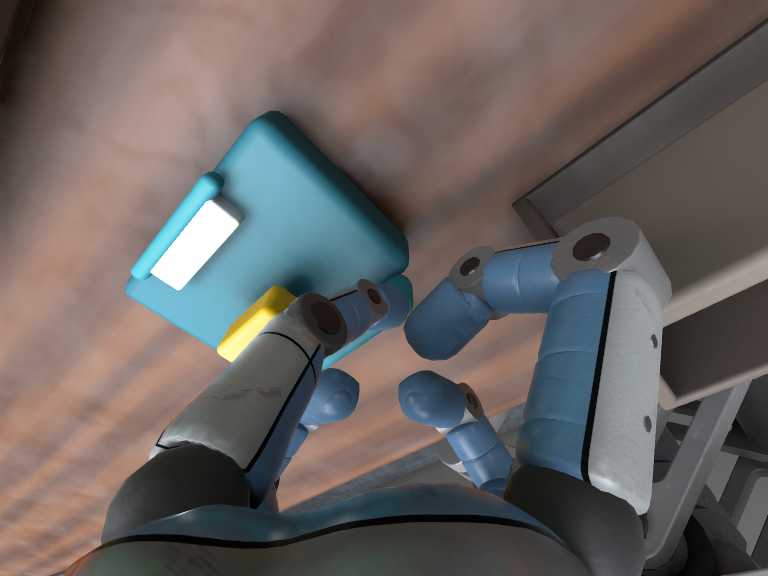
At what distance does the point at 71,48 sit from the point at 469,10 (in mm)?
141

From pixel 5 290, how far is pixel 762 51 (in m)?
0.352

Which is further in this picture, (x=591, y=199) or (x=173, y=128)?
(x=173, y=128)

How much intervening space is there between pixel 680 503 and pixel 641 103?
273 mm

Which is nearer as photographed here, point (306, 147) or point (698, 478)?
point (306, 147)

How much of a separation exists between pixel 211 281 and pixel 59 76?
9.2 cm

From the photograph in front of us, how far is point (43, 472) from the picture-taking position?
31.2 cm

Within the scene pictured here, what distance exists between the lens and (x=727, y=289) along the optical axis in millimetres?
73

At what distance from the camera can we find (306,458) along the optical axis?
0.283 meters

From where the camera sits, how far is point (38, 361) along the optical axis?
0.225 metres

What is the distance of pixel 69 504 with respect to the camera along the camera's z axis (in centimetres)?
34.9

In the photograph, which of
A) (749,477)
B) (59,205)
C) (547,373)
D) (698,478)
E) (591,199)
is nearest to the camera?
(547,373)

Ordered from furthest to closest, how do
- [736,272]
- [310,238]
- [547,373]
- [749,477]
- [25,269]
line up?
[749,477], [25,269], [310,238], [736,272], [547,373]

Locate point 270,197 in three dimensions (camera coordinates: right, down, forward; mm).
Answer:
(-42, -33, 128)

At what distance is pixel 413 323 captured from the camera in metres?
0.086

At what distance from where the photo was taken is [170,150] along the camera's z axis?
0.145 meters

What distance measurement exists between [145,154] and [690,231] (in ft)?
0.621

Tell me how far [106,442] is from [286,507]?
16.6 centimetres

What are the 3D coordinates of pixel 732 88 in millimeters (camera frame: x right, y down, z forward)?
(122, -70, 122)

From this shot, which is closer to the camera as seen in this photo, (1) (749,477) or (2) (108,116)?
(2) (108,116)

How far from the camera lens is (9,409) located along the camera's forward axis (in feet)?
0.843

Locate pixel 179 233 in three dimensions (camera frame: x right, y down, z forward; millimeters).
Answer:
(-76, -20, 128)

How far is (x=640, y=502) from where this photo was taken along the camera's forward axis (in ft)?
0.139
